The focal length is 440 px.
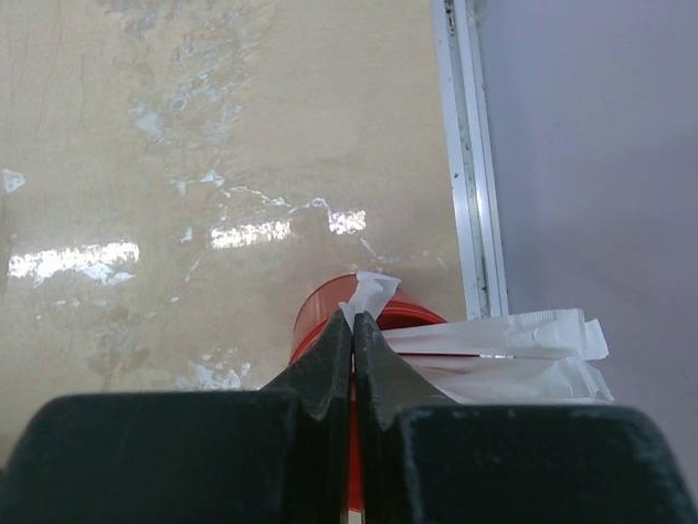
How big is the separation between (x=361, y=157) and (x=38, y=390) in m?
0.316

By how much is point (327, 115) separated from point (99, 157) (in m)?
0.178

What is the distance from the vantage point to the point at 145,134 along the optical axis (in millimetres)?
336

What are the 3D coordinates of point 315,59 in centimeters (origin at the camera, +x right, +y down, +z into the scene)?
(-2.6, -15.9, 34.3)

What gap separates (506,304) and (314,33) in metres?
0.288

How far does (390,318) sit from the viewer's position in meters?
0.229

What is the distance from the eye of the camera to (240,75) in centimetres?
33.9

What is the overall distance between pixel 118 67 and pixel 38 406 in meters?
0.271

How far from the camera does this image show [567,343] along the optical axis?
0.154 m

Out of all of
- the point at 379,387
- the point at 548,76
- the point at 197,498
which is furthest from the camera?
the point at 548,76

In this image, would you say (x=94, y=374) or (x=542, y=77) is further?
(x=94, y=374)

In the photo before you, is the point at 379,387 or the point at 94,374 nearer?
the point at 379,387

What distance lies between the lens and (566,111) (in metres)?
0.298

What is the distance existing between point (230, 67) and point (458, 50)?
0.193 m

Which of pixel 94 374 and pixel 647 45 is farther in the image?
pixel 94 374

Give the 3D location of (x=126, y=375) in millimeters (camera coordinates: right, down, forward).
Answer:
(-178, 91, 347)

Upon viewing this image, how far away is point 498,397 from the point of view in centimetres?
18.6

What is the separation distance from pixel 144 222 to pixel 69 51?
137 mm

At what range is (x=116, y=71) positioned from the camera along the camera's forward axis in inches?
13.02

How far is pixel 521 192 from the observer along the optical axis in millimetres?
368

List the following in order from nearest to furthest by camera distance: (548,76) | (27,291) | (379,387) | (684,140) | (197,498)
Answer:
1. (197,498)
2. (379,387)
3. (684,140)
4. (548,76)
5. (27,291)

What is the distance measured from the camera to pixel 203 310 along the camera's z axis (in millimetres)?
349

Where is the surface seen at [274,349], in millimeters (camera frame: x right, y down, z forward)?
(-61, 72, 356)
